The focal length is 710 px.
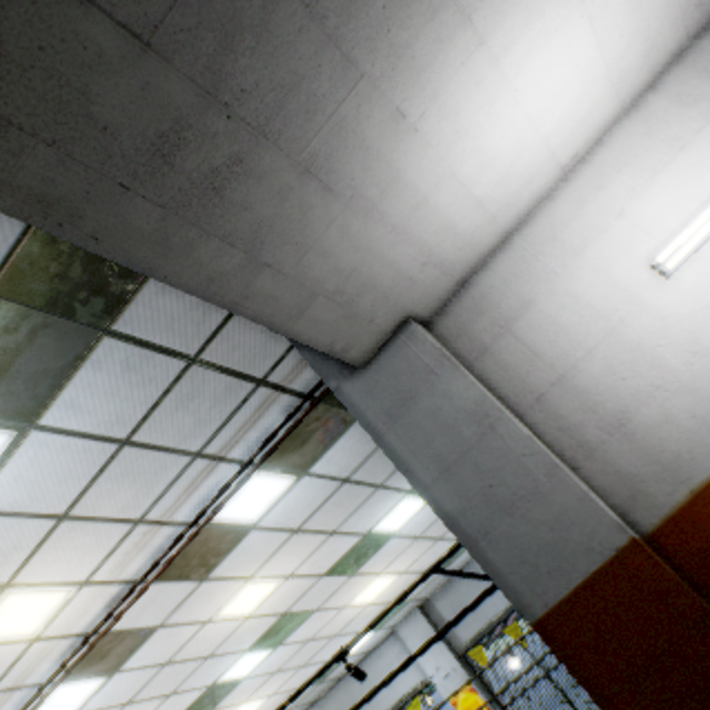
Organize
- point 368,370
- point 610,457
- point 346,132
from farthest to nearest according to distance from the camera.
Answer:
point 368,370
point 610,457
point 346,132

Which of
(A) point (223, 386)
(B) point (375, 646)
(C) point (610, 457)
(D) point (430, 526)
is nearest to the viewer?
(C) point (610, 457)

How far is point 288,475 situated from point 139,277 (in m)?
3.62

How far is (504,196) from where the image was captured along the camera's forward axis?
440cm

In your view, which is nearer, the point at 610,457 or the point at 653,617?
the point at 653,617

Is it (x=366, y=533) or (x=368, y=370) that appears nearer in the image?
(x=368, y=370)

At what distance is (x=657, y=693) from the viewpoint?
3.62 m

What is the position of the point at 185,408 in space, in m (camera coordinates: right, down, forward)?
(-1.39, 0.44, 5.58)

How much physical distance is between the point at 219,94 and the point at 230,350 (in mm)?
2964

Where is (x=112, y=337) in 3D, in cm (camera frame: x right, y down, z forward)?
(-164, -12, 455)

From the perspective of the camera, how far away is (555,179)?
182 inches

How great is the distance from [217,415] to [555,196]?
307 cm

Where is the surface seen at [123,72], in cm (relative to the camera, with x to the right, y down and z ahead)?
(-81, -97, 236)

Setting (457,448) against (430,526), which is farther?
(430,526)

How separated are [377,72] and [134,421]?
331 centimetres

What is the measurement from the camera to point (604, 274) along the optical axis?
14.5 feet

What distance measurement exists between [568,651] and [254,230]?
2633 mm

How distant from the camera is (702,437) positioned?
158 inches

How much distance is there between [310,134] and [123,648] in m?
7.02

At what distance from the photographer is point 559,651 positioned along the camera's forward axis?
384 cm

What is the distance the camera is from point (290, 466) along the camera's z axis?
7.35m

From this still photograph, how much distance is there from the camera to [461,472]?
428 cm

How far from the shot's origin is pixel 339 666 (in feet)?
47.9
